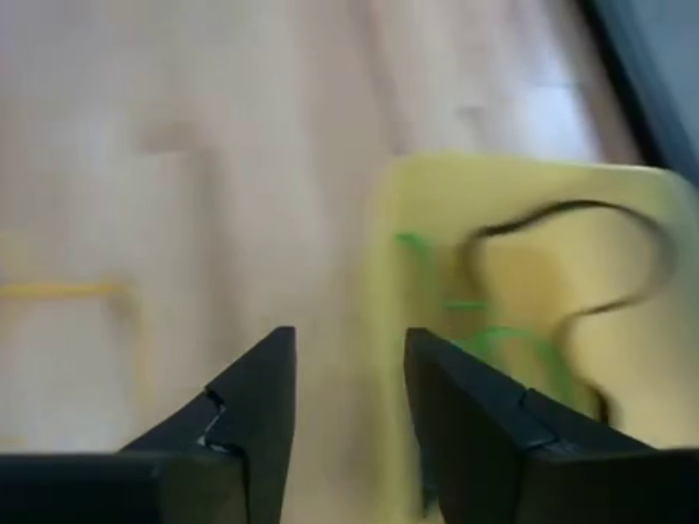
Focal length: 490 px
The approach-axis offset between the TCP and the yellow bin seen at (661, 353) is 0.08 meters.
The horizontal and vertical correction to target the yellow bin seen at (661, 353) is 0.13 meters right and 0.05 meters down.
